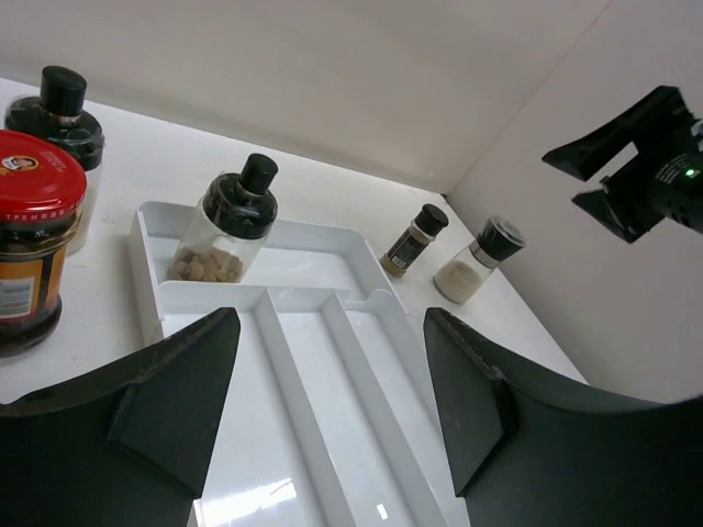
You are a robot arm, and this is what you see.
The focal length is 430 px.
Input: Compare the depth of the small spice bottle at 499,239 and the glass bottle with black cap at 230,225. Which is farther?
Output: small spice bottle
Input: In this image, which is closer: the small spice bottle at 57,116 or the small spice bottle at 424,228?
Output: small spice bottle at 57,116
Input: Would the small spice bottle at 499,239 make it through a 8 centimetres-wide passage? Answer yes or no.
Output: yes
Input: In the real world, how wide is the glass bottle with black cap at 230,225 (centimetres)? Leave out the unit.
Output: 6.2
